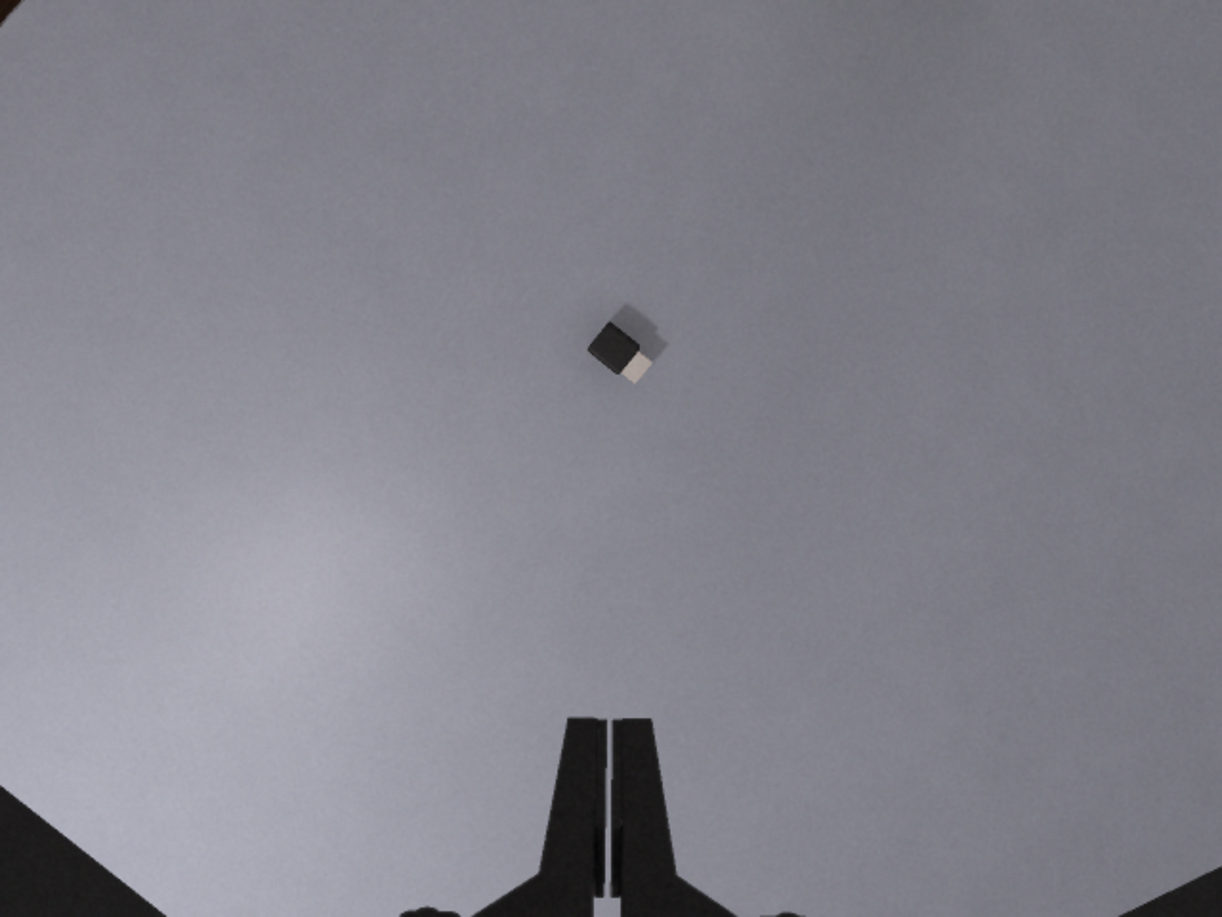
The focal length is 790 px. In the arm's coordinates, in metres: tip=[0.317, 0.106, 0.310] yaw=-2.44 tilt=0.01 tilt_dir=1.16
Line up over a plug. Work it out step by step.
Plug: at (619, 352)
Going straight down, the gripper lands at: (619, 381)
Gap right in the picture ≈ 0.000 m
Gap up in the picture ≈ 0.017 m
Picture right, in the arm's axes = (cos(yaw), sin(yaw)) = (cos(-2.44), sin(-2.44)) = (-0.764, -0.645)
Picture up, in the arm's axes = (-sin(yaw), cos(yaw)) = (0.645, -0.764)
Move = gap right × picture right + gap up × picture up = 0.000 × (-0.764, -0.645) + 0.017 × (0.645, -0.764) = (0.011, -0.013) m
Goal = tip + move = (0.317, 0.106) + (0.011, -0.013) = (0.328, 0.093) m
Distance to move = √(0.011² + (-0.013)²) = 0.017 m
Lined up already (within 0.02 m)? 0.017 < 0.02, so yes
